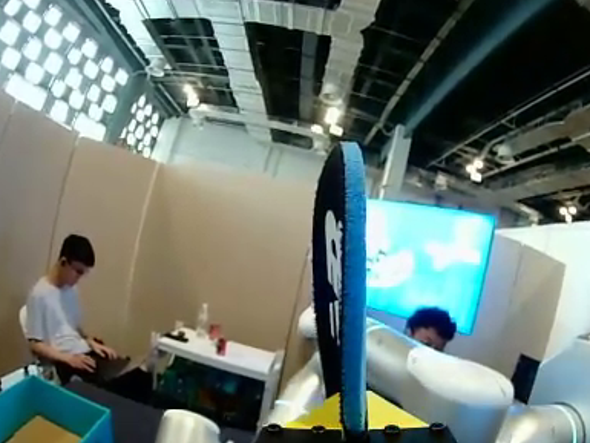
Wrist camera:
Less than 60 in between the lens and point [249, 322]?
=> no
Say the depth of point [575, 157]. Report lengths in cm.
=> 420.5
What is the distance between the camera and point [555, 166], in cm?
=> 469.5
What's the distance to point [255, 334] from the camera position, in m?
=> 2.324
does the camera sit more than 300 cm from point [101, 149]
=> no
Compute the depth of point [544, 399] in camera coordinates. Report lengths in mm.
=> 364
